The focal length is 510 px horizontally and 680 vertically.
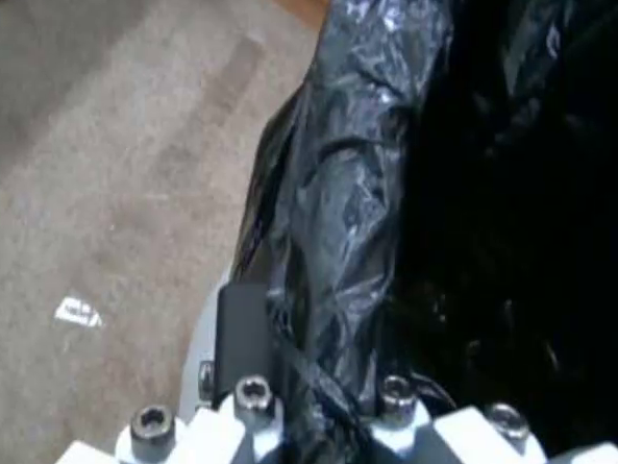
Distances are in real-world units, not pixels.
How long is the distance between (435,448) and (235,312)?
0.047 m

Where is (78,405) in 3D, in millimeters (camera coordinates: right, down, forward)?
(-227, 127, 475)

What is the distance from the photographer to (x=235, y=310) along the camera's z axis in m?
0.111

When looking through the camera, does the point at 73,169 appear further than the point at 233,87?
No

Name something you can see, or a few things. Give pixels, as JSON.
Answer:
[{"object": "glossy bag", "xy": [360, 243]}]

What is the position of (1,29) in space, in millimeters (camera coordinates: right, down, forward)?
(-426, -211, 674)

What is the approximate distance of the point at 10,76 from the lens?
64.1cm

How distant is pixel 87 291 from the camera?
53.9 centimetres

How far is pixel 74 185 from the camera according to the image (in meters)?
0.601

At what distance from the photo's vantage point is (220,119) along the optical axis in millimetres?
776

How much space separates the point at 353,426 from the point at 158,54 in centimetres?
77.6

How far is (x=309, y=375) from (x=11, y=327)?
1.612ft

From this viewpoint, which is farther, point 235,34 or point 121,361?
point 235,34

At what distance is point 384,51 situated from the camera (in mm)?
124

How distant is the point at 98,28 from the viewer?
2.493 ft

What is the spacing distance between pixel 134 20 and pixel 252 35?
21.1 centimetres

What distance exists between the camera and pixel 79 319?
1.703ft

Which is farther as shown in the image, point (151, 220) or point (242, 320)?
point (151, 220)
